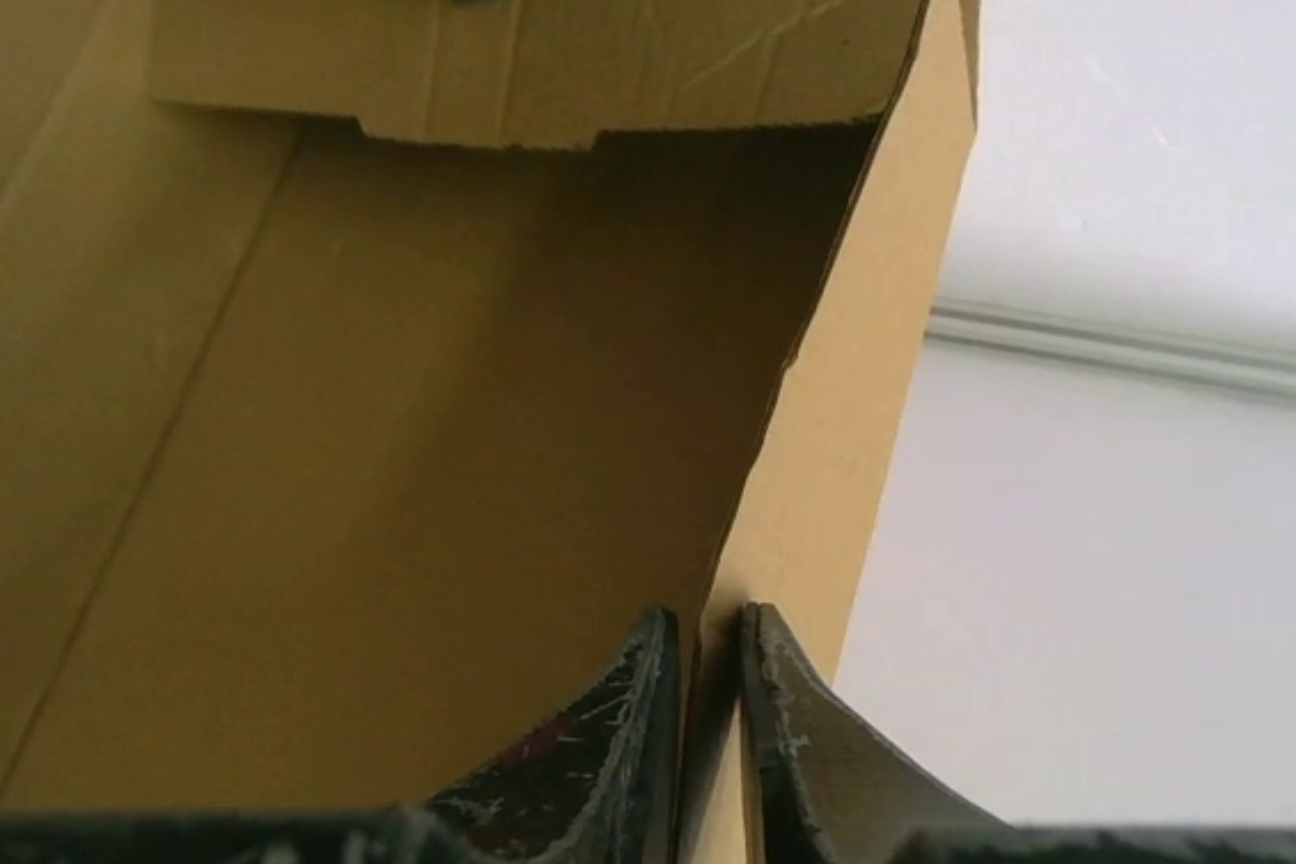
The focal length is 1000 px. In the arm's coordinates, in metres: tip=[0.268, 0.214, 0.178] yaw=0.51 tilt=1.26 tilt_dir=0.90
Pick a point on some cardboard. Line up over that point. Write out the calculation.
Cardboard: pixel (271, 406)
Spot straight below the gripper: (20, 470)
Gap right in the picture ≈ 0.032 m
Gap up in the picture ≈ 0.005 m
Picture right, in the arm's axes = (cos(yaw), sin(yaw)) = (cos(0.51), sin(0.51)) = (0.873, 0.488)
Picture up, in the arm's axes = (-sin(yaw), cos(yaw)) = (-0.488, 0.873)
Move = gap right × picture right + gap up × picture up = 0.032 × (0.873, 0.488) + 0.005 × (-0.488, 0.873) = (0.025, 0.020) m
Goal = tip + move = (0.268, 0.214) + (0.025, 0.020) = (0.293, 0.234) m
Length of the move = √(0.025² + 0.020²) = 0.032 m
Lined up already (within 0.02 m)? 0.032 ≥ 0.02, so no
